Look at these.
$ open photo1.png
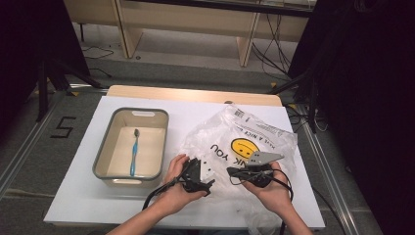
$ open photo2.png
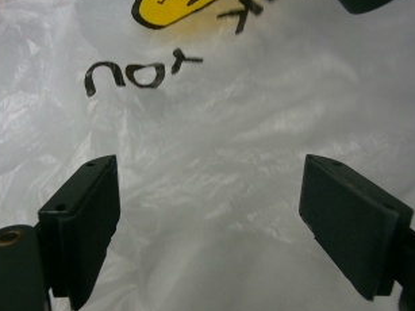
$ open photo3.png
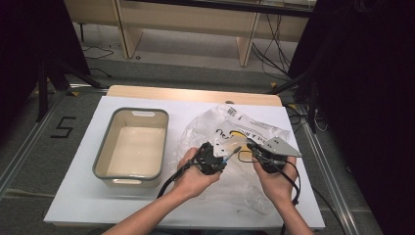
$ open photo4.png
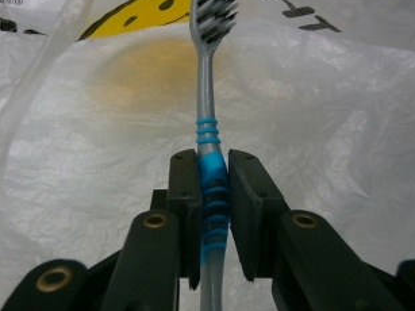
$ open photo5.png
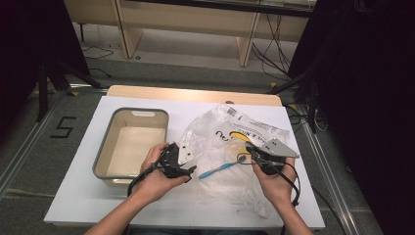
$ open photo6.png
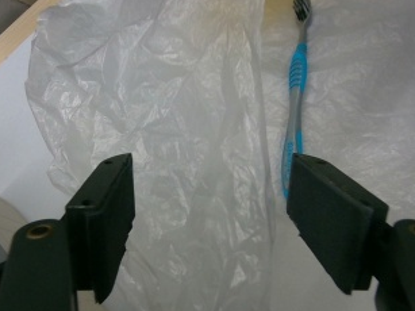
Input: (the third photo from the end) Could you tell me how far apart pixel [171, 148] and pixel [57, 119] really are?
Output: Roughly 3.5 in.
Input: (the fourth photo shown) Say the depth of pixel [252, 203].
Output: Its depth is about 3.0 in.
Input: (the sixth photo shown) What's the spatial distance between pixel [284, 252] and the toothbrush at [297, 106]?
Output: Looks like 4.0 in.
